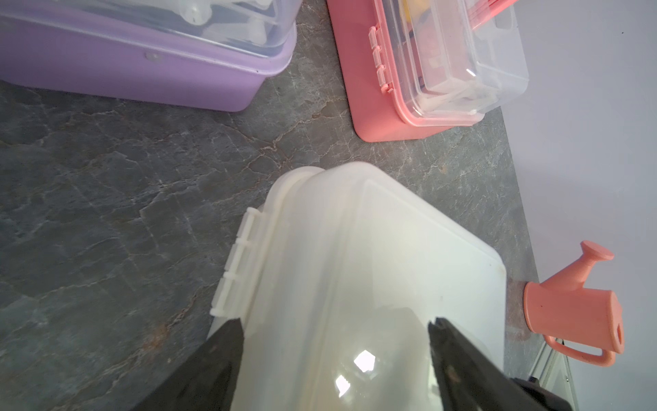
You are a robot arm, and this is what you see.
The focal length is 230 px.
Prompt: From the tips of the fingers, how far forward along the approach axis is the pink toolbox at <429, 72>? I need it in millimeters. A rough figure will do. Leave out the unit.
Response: 158

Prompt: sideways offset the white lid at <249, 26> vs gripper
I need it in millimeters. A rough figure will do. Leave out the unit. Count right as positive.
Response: -42

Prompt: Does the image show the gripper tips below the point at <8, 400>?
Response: no

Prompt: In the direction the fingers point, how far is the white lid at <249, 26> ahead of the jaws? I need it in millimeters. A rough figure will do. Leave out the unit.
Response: 81

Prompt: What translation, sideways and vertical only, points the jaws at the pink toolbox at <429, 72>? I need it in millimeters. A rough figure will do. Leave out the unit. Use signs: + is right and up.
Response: [83, 92]

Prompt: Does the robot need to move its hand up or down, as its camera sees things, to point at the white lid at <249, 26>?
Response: up

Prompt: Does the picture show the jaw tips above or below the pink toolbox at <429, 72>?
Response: below

